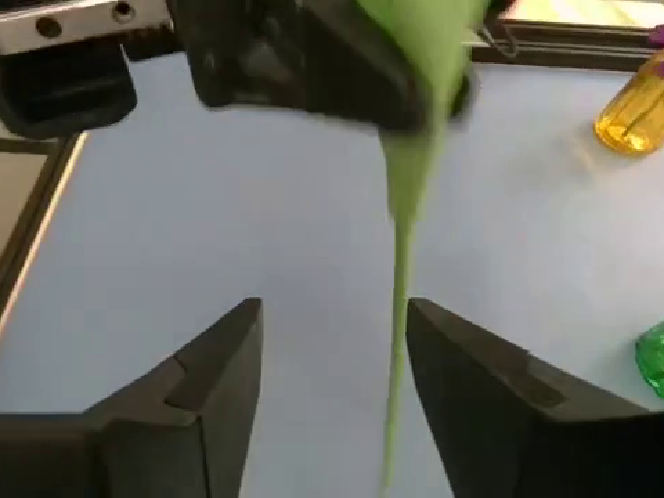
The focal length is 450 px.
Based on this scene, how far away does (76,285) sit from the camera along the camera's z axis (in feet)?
1.080

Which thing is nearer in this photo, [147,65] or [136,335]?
[136,335]

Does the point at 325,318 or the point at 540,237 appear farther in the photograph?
the point at 540,237

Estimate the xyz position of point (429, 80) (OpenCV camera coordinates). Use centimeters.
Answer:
(1.9, -3.3, 9.0)

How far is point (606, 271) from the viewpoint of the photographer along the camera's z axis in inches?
15.48

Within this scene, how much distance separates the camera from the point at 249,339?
8.2 cm

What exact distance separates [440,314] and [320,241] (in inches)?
11.15

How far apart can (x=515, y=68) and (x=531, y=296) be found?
33.5cm

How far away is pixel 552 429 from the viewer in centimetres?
5.9

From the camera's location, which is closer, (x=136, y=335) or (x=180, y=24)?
(x=180, y=24)

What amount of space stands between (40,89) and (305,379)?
235 mm

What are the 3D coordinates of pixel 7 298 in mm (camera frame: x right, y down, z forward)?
(-240, 37, 315)

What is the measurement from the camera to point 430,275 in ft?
1.216

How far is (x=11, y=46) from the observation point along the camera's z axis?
11.5 centimetres

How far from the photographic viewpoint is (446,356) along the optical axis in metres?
0.088

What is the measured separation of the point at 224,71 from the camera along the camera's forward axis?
0.131 metres

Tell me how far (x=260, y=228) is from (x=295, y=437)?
170 mm
